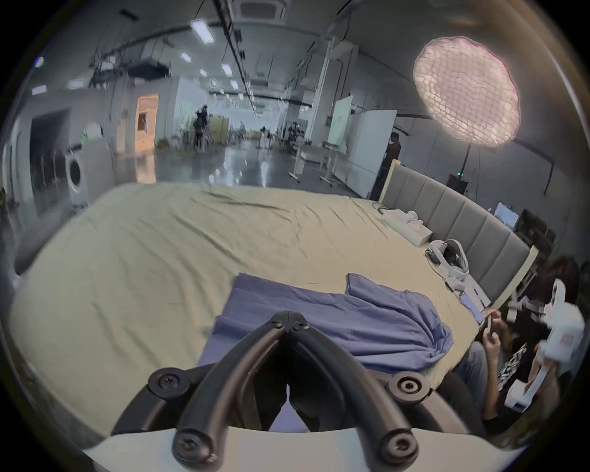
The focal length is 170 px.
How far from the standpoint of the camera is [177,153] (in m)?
4.216

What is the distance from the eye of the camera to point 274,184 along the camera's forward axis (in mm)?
2871

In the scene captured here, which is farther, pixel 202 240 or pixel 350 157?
pixel 350 157

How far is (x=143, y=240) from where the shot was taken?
1.325 feet

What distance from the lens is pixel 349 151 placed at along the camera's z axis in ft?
11.866

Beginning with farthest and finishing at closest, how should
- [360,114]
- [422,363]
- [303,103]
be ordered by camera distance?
[303,103] → [360,114] → [422,363]

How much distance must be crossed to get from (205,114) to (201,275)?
6.650 metres

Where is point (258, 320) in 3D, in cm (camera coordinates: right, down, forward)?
(-7.2, 16.4, 31.0)

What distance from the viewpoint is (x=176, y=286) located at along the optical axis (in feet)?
1.059

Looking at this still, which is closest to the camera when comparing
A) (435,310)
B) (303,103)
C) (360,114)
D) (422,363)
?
(422,363)

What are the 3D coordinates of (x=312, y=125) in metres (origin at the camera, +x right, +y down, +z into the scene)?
(0.589, -3.794, 5.143)

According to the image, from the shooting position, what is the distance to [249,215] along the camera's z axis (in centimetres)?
67.6

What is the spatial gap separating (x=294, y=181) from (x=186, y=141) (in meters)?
4.662

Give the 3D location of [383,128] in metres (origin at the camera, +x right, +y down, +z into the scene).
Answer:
(1.556, -1.915, 2.438)

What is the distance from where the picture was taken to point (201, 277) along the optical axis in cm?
36.6

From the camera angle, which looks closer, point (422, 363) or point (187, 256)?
point (422, 363)

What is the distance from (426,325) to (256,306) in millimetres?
443

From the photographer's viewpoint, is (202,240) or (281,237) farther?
(281,237)

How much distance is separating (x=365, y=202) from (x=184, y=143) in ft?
21.073

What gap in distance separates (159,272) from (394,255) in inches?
31.98

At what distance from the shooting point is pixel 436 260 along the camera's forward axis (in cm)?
67.9

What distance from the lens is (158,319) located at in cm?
24.4

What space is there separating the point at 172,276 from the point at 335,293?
40.4 centimetres
